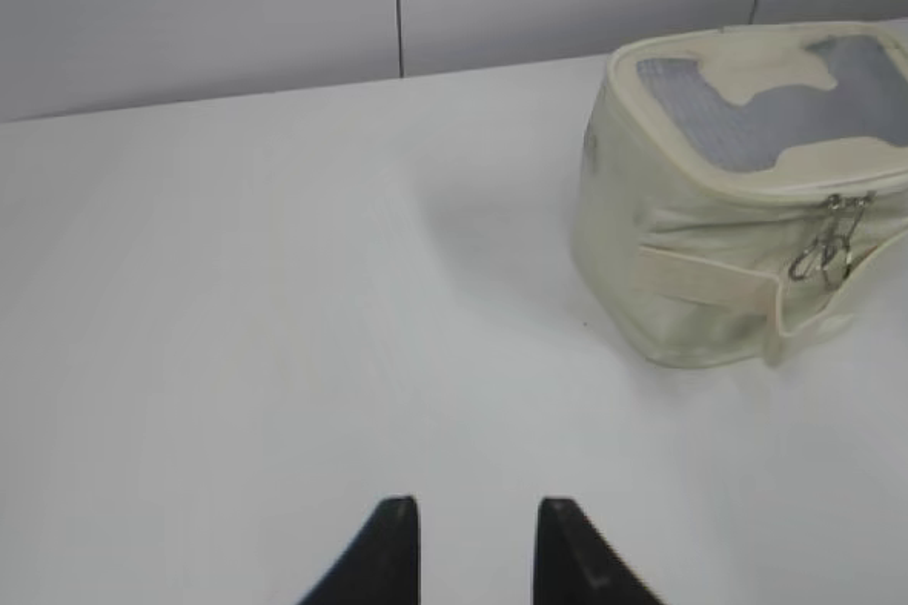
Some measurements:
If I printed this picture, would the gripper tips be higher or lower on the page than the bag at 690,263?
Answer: Lower
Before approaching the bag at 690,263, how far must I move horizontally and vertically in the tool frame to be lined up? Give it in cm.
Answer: Right by 11.6 centimetres and down by 2.7 centimetres
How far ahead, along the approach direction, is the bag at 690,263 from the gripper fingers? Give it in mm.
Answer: 285 millimetres
